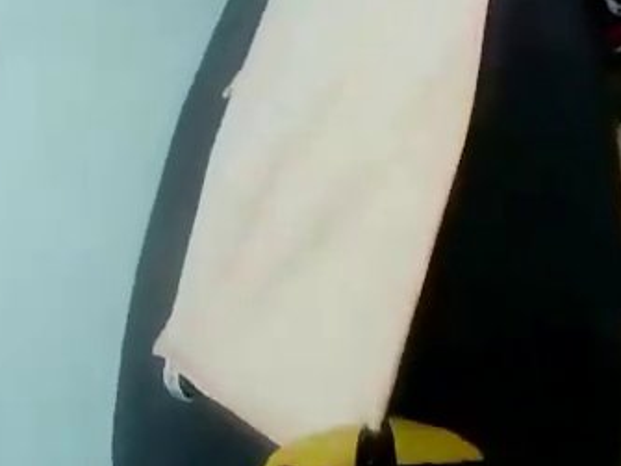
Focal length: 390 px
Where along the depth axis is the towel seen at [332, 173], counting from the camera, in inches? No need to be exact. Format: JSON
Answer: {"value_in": 9}
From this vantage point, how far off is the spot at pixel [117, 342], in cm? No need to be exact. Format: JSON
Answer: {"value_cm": 63}
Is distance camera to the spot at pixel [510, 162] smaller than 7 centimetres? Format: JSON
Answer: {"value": false}
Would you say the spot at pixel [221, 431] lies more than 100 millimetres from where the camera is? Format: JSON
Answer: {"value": true}
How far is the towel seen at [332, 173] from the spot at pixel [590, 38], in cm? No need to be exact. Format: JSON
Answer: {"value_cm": 16}
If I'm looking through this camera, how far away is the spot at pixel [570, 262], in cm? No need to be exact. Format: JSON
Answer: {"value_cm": 12}
